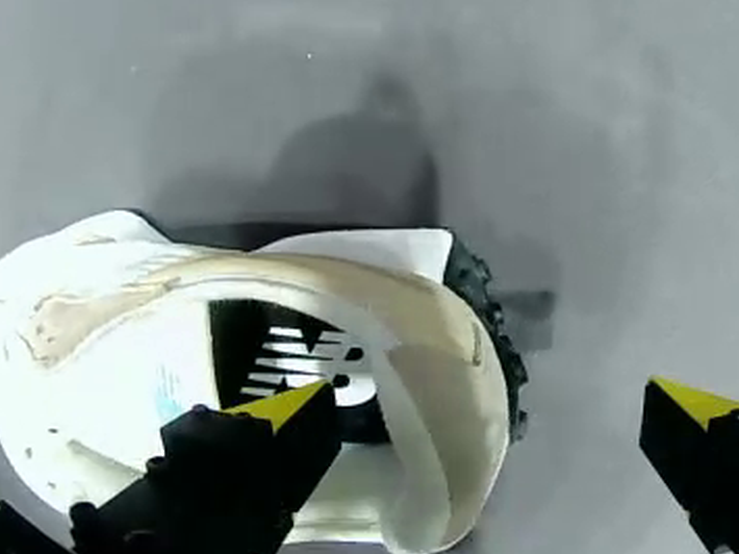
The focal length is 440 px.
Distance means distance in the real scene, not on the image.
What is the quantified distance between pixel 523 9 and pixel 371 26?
7.0 centimetres

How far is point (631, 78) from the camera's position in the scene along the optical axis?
16.4 centimetres

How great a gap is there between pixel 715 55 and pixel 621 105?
71 mm

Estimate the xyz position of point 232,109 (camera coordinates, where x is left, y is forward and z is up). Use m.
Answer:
(0.066, 0.185, 0.072)

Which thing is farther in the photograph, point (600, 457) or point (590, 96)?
point (600, 457)

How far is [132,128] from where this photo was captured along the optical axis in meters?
0.191

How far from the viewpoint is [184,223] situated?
0.642 feet

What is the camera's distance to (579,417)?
0.192m

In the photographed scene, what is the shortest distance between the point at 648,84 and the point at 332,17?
0.153 metres

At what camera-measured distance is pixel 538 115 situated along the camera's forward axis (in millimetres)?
172

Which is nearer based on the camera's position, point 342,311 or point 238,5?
point 342,311

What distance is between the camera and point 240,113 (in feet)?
0.607

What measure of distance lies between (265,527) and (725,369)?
237mm

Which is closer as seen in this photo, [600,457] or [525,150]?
[525,150]

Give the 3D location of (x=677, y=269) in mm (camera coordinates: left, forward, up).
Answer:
(-147, 176, 1)

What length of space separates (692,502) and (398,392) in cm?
6.7

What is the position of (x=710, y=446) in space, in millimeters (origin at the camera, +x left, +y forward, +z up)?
(-59, 59, -34)

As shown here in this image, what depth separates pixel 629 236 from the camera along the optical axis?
17.6cm

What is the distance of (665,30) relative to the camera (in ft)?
0.514

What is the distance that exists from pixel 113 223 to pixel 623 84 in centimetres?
25.6

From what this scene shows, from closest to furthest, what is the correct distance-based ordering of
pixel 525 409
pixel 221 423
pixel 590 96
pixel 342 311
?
1. pixel 221 423
2. pixel 342 311
3. pixel 590 96
4. pixel 525 409

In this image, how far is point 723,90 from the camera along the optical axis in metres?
0.157

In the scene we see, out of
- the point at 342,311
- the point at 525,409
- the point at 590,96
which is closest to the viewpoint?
the point at 342,311
